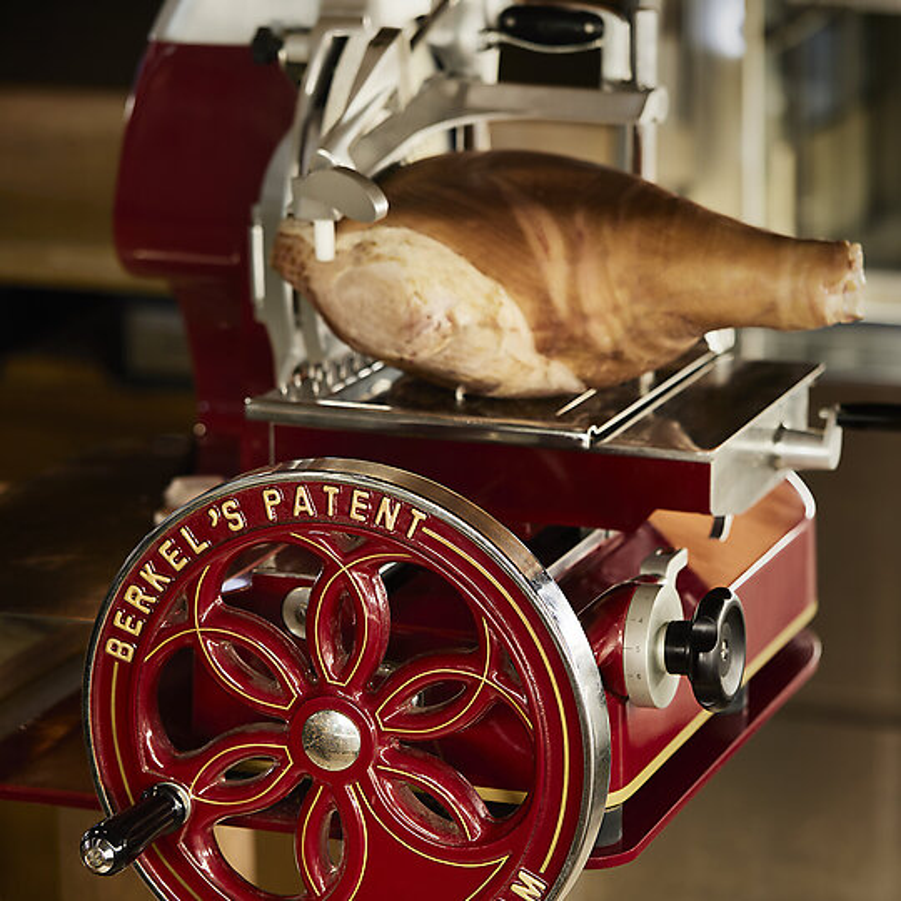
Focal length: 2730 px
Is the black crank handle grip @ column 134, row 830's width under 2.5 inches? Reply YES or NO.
YES

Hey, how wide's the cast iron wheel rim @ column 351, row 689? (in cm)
32.8 centimetres

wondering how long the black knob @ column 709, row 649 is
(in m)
0.074 metres

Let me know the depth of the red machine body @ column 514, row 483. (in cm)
186.6 centimetres

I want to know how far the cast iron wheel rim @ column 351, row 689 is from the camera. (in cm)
169.6 centimetres

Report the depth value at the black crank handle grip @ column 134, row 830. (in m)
1.690 metres

